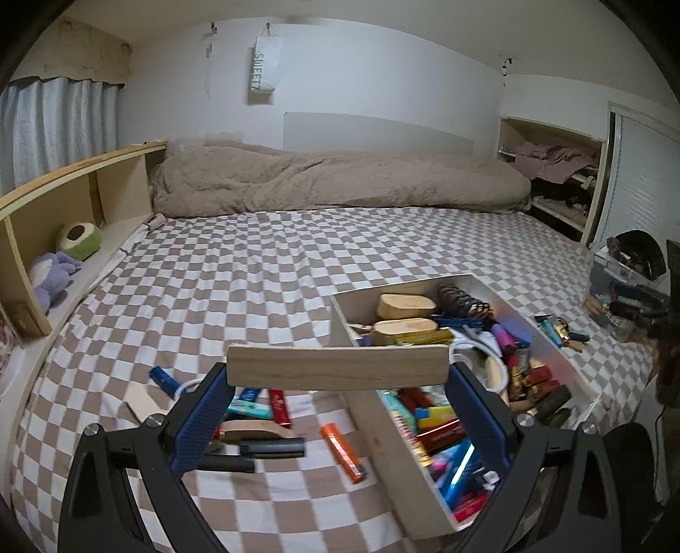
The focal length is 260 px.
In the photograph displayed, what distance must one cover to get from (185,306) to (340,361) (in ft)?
1.516

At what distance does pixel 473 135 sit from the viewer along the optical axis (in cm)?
128.5

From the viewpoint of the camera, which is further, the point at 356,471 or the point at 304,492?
the point at 356,471

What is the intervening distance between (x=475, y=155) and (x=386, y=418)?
1761mm

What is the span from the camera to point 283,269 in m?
0.614

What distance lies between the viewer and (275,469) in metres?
0.235

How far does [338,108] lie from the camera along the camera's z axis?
41.89 inches

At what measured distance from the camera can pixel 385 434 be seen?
0.213 meters

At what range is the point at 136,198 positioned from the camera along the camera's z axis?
0.741 m

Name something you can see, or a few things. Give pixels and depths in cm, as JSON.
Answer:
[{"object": "checkered bed", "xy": [263, 255], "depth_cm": 66.1}, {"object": "rolled beige duvet", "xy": [340, 178], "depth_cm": 101.1}, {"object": "orange lighter", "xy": [342, 451], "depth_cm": 25.9}]

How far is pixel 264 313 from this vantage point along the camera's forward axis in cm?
47.8

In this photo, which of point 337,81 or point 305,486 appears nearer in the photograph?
point 305,486

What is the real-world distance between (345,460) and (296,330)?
0.246 m

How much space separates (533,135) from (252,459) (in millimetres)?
2155

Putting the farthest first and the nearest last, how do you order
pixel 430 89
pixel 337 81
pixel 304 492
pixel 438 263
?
pixel 430 89 → pixel 337 81 → pixel 438 263 → pixel 304 492

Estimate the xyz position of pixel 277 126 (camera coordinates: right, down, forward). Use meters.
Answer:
(-0.288, -0.793, 1.049)

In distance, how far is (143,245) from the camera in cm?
62.8

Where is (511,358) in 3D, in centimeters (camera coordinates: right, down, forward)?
(22.3, 8.5, 27.4)
